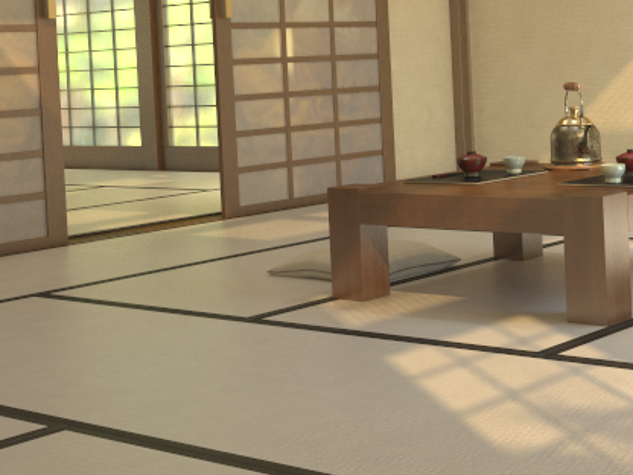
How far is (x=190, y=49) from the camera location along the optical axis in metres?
9.92

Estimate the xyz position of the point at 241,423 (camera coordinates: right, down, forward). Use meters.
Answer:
(-0.15, 0.38, 2.87)

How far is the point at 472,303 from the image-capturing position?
406cm

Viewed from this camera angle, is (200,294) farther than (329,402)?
Yes

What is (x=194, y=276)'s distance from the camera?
4917mm

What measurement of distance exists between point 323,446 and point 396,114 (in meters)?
5.30

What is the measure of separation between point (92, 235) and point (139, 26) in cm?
407

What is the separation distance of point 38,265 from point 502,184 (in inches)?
83.3

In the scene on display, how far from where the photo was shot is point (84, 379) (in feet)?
11.1

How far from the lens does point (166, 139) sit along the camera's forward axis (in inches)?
401

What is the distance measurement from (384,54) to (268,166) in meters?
1.10

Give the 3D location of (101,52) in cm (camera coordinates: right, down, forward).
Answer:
(-168, -145, 1062)

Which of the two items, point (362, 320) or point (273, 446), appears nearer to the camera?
point (273, 446)

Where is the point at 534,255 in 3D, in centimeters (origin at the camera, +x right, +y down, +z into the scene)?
(79, 6, 488)

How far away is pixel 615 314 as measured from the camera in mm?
3630

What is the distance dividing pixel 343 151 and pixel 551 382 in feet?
14.4

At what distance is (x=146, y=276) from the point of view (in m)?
4.98

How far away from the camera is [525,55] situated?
26.0 ft

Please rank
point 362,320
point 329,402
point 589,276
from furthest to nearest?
point 362,320
point 589,276
point 329,402

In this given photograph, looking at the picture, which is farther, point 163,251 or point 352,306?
point 163,251

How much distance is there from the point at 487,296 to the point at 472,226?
1.22ft

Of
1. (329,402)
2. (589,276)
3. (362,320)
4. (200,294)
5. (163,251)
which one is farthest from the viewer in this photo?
(163,251)

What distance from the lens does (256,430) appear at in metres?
2.82
